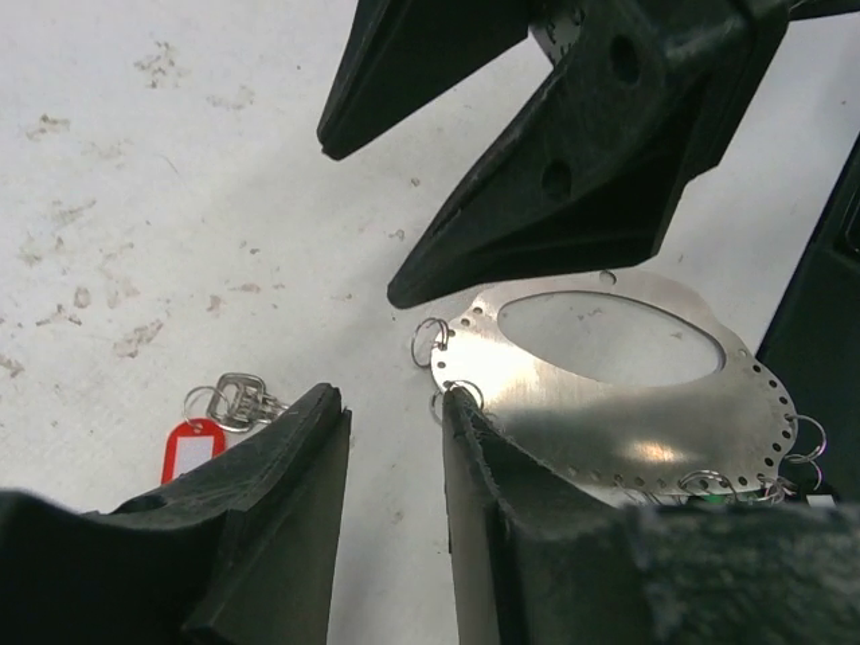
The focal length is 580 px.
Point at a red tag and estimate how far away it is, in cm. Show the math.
Pixel: (194, 444)
Opposite edges: (164, 458), (220, 428)
Apparent size = √((220 − 164)² + (458 − 428)²) = 64 px
True size ≈ 2.4 cm
Distance = focal length × true size / apparent size = 580 × 2.4 / 64 = 21.8 cm
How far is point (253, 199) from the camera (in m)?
0.289
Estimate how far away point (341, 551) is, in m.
0.218
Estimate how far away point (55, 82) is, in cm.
30.4
